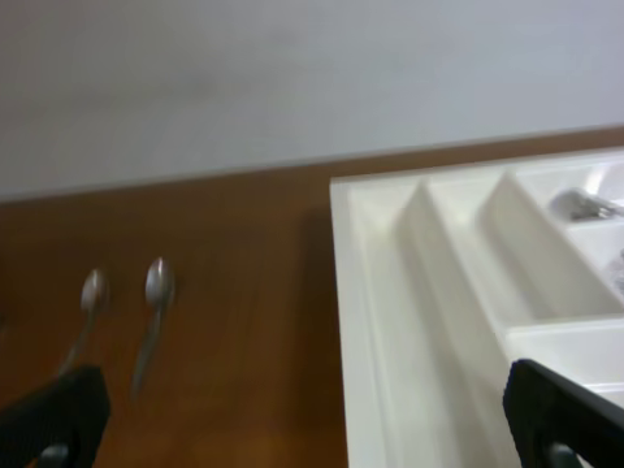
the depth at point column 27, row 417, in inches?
2.7 inches
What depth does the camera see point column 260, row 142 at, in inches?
24.0 inches
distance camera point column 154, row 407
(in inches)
11.5 inches
